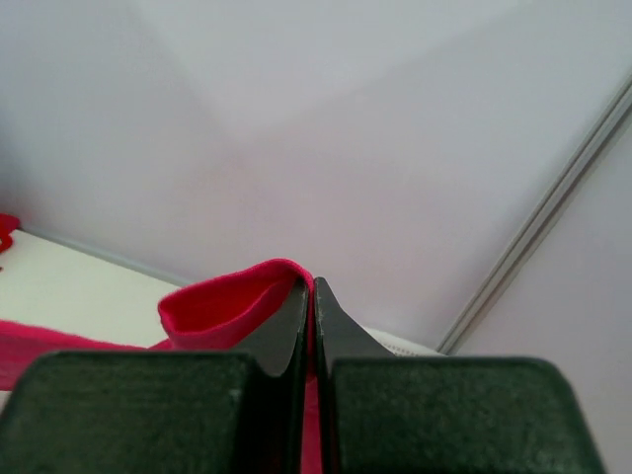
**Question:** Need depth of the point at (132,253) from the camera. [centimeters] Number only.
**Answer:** 91.7

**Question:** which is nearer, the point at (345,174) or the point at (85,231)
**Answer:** point at (345,174)

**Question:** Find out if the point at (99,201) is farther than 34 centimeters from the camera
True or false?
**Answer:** True

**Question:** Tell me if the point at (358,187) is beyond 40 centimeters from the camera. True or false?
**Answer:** True

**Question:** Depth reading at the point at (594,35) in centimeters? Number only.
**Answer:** 52.5

